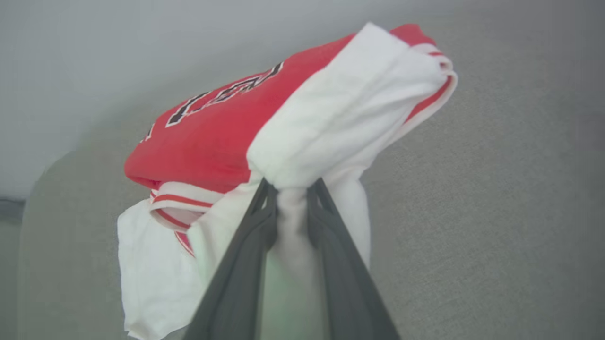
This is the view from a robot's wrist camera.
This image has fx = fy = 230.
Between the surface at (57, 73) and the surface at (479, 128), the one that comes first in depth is the surface at (479, 128).
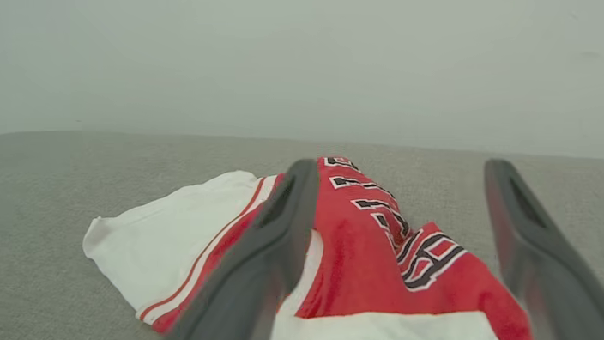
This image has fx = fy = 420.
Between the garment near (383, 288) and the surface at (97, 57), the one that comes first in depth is the garment near (383, 288).
